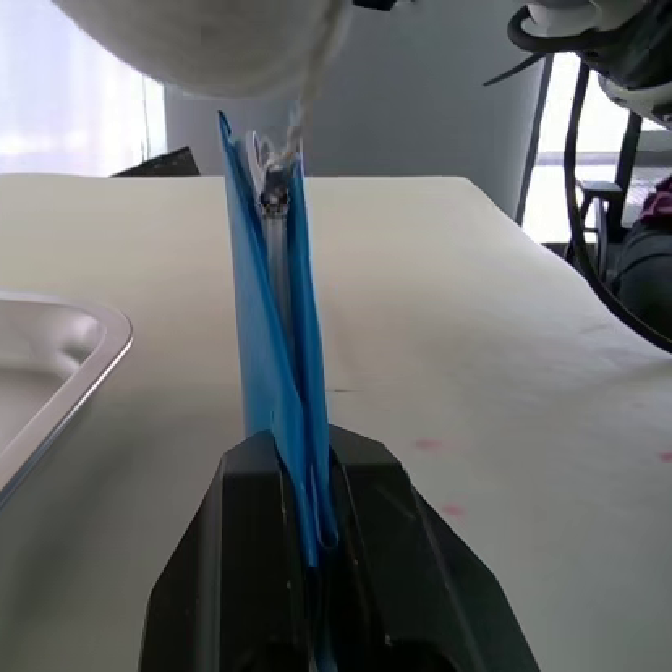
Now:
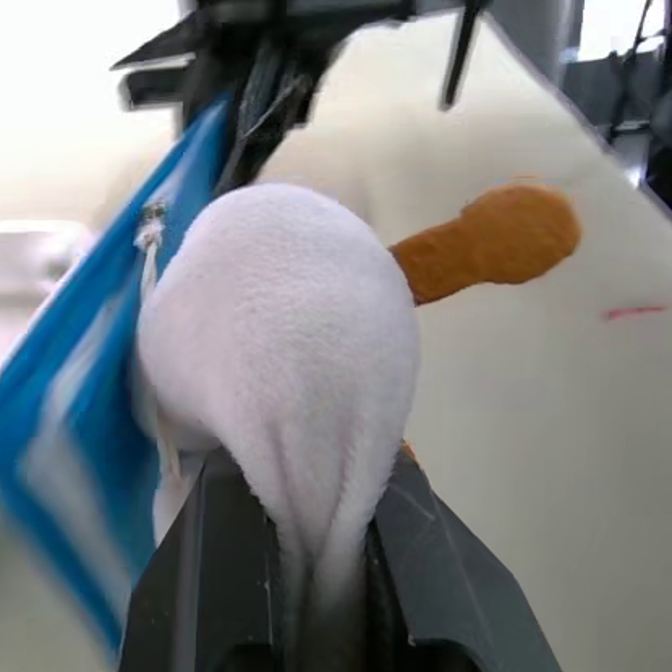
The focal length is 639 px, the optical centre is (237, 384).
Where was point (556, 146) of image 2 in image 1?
[570, 295]
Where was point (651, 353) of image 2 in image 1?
out of view
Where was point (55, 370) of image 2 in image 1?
moved
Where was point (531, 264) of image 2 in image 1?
moved
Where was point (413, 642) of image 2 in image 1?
on the gripper
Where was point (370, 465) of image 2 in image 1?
moved
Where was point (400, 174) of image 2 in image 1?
[424, 301]
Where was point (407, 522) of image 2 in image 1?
on the gripper
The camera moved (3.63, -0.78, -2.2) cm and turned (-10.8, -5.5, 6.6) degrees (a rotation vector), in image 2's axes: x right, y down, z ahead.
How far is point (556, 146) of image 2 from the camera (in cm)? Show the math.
In image 1: (570, 295)
Lens distortion: small
Without the rotation = (570, 295) rotated by (10.8, 5.5, -6.6) degrees = (652, 111)
Parallax in x = 652 - 556 = 96 px
Pixels from centre = 652 - 237 = 415 px
Depth = (focal length * move right - pixels from centre * move ahead) / parallax = (639 * 3.63 - 415 * (-2.2)) / 96 = (2319.57 - (-913)) / 96 = 3232.57 / 96 = 33.7 cm
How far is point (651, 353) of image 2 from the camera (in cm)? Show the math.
In image 1: out of view, so can't triangulate
Depth by eye ~ 20.2 cm
